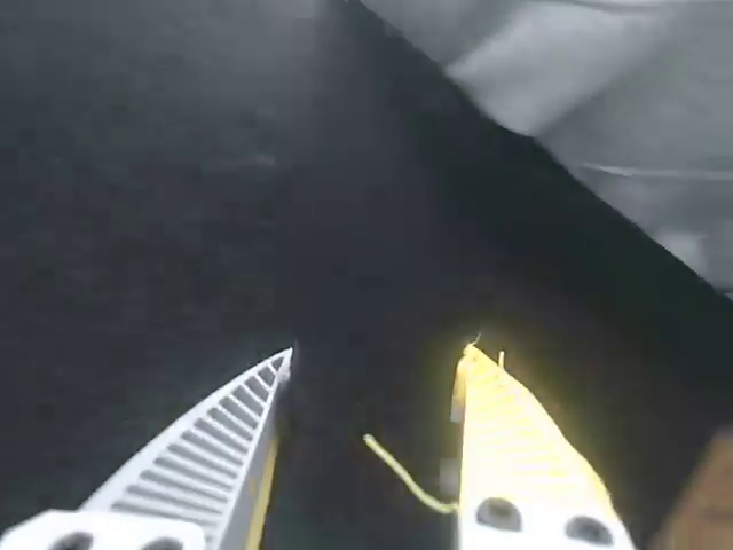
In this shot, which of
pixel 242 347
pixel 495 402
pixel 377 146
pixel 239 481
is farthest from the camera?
pixel 377 146

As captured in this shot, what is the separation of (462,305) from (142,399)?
0.172 metres

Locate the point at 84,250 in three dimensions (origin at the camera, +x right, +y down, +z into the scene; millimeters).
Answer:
(-115, -8, 221)

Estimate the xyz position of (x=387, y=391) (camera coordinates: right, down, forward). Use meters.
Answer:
(0.015, 0.058, 0.244)

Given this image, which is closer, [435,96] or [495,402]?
[495,402]

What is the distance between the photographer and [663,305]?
372 millimetres

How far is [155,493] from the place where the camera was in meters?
0.078

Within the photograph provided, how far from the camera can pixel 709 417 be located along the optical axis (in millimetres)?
327

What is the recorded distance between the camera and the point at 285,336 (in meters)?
0.238

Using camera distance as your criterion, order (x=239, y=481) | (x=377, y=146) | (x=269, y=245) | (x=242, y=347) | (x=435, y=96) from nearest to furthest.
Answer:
(x=239, y=481), (x=242, y=347), (x=269, y=245), (x=377, y=146), (x=435, y=96)

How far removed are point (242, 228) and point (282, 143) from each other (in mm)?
69

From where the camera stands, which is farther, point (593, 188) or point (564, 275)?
point (593, 188)

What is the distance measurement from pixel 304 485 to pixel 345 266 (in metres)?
0.111

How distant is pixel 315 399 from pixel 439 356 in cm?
7.3

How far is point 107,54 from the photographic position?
28.4cm

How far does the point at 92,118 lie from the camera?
0.846 feet

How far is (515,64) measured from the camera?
0.379 meters

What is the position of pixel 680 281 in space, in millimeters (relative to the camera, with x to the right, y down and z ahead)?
(249, 10, 398)

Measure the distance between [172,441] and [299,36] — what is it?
13.30 inches

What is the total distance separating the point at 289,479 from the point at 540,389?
14.9 centimetres

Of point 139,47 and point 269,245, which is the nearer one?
point 269,245

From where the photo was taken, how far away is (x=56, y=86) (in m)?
0.259

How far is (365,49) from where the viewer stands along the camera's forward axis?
1.282 feet
